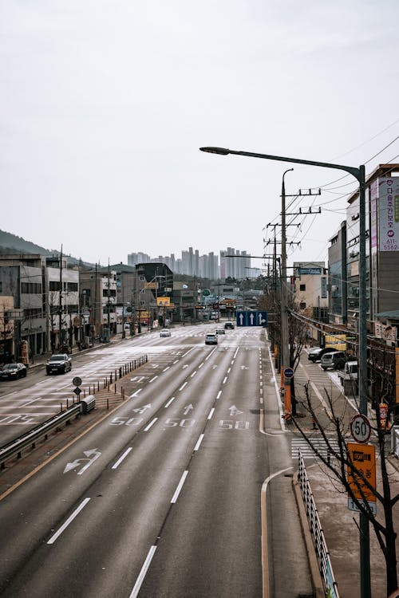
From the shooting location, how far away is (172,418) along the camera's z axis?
31.8 m

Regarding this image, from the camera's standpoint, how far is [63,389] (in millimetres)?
42844

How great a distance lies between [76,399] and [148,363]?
22402 millimetres

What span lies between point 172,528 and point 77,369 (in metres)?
41.2

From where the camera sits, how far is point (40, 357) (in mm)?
67938

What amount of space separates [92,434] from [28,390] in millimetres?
17180

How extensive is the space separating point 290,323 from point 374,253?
27.9 ft

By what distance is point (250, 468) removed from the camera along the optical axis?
21922mm

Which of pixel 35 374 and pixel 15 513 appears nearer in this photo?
pixel 15 513

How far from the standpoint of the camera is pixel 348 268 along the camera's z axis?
58.4 meters

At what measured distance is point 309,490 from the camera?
16.4 m

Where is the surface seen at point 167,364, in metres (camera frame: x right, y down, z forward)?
(-3.30, 6.90, 58.31)

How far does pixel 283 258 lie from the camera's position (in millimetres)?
31578

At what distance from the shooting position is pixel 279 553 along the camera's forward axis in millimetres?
14266

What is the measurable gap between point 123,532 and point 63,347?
5520 cm

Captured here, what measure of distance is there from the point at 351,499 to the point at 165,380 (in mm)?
37586

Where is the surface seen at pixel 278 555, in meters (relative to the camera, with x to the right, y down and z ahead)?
(2.00, 6.54, 14.18)

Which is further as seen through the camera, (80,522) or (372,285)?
(372,285)

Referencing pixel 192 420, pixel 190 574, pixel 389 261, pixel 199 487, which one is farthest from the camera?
pixel 389 261

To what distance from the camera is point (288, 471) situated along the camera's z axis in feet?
70.7

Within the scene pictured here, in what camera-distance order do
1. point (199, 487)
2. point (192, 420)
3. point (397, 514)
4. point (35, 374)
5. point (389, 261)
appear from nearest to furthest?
point (397, 514), point (199, 487), point (192, 420), point (389, 261), point (35, 374)

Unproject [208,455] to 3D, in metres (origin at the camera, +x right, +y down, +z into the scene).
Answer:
(0.39, 6.70, 23.77)

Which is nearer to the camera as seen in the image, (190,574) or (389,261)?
(190,574)
